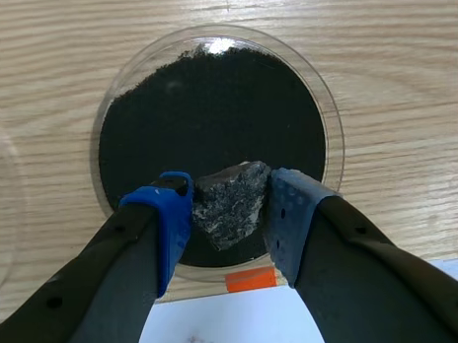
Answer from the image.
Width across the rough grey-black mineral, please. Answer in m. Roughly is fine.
About 0.02 meters
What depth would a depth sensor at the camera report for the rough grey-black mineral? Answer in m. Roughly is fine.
About 0.13 meters
